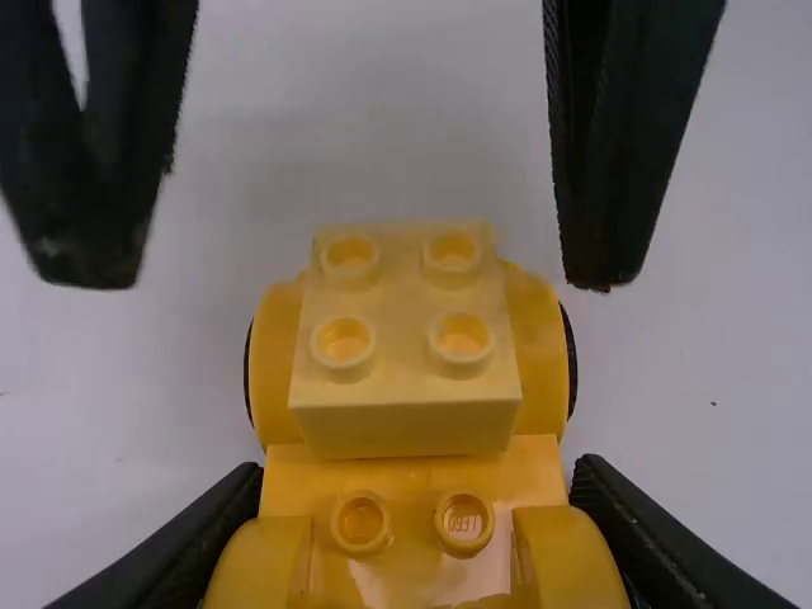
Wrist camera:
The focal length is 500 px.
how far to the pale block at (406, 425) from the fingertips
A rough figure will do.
3 cm in a straight line.
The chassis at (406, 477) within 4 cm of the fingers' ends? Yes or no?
Yes.
